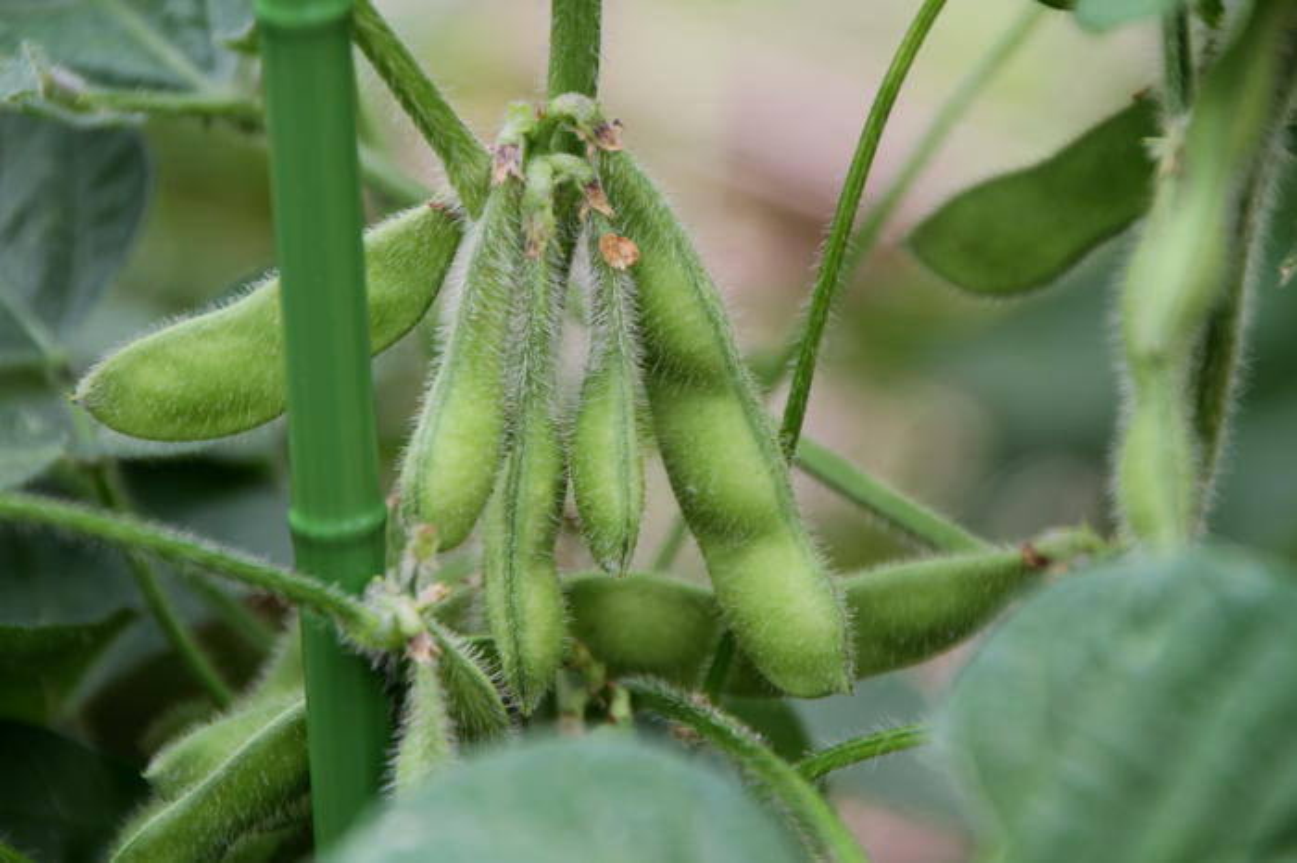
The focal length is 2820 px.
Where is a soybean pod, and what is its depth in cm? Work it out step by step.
Location: (727, 458)
Edge pixels: (604, 125), (816, 691)
Size in the image = √((816 - 604)² + (691 - 125)²) = 604 px
Actual size ≈ 5.3 cm
Depth = focal length · actual size / size in the image = 2820 · 5.3 / 604 = 24.7 cm
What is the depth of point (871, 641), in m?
0.270
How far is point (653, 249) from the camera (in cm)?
24.4
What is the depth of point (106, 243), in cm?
34.3
